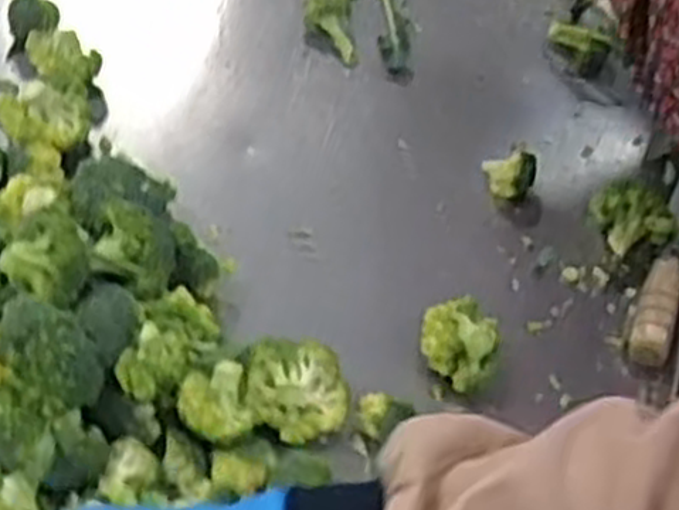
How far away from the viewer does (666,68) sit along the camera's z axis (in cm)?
67.6

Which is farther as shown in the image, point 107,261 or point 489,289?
point 489,289

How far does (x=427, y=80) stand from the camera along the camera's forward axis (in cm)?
87.5

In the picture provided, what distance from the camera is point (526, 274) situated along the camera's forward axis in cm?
77.5

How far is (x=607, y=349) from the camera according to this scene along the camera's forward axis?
2.466 ft

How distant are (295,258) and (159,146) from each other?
131 mm

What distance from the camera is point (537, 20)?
3.030 feet

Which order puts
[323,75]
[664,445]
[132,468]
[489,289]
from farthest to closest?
[323,75]
[489,289]
[132,468]
[664,445]

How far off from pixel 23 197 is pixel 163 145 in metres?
0.113

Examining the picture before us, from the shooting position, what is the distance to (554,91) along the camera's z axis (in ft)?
2.895

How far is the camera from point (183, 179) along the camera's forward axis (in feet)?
2.539

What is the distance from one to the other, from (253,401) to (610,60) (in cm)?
41.9

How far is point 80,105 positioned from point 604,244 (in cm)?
38.8

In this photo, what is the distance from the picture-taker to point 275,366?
0.669 m

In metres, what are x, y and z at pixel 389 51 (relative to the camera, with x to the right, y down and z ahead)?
(0.038, -0.160, 0.885)

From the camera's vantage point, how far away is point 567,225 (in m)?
0.796

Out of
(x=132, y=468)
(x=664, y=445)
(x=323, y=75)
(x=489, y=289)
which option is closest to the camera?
(x=664, y=445)

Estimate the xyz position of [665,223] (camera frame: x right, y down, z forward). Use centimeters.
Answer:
(23.0, -2.1, 80.0)

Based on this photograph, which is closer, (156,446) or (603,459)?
(603,459)

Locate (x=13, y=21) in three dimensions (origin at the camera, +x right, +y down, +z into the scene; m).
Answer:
(-0.247, -0.176, 0.825)

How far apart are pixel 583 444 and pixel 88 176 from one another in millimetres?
416

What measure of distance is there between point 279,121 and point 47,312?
28.5 cm

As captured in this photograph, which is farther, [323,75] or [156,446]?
[323,75]
